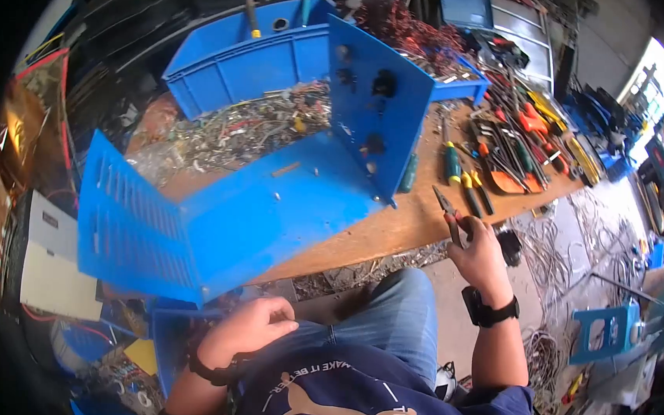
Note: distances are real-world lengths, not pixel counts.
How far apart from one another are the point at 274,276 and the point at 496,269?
354 millimetres

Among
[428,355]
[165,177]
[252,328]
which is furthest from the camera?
[165,177]

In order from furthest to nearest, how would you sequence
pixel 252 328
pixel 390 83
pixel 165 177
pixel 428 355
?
pixel 165 177
pixel 428 355
pixel 252 328
pixel 390 83

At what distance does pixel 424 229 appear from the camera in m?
0.41

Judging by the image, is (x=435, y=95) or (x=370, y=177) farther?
(x=435, y=95)

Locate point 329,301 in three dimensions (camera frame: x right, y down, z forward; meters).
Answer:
(-0.015, 0.408, 0.987)

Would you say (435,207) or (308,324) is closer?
(435,207)

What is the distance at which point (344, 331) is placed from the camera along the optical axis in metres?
0.49

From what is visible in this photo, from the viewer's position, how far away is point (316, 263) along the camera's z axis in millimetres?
397

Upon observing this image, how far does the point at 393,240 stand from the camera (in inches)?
15.85

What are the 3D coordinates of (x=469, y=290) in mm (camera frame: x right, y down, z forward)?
(219, 134, 319)

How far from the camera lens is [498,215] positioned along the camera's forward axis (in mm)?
403

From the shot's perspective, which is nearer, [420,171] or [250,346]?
[250,346]

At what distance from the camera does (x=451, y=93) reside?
0.50 metres

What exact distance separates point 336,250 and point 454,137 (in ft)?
1.24

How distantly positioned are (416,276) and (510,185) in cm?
33.3

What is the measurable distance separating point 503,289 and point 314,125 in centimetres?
48.2

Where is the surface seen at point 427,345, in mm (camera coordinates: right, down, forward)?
(211, 312, 441)

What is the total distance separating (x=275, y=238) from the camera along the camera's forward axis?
40.4cm

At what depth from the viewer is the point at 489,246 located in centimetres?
28.2

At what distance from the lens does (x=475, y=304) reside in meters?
0.30

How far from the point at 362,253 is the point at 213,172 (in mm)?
364

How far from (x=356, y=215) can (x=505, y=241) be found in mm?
1013
